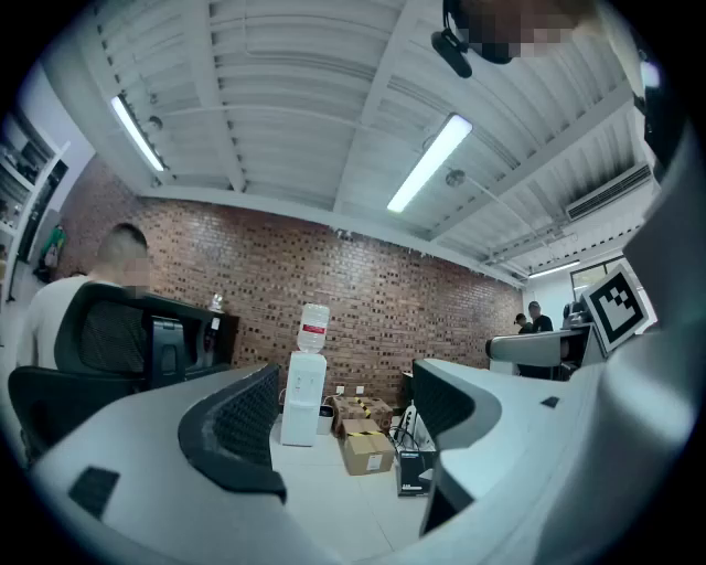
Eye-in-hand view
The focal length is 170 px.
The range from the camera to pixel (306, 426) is 1.14 m.
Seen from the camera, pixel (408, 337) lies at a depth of 2.20 m.
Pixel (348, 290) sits 2.11 m from the camera.
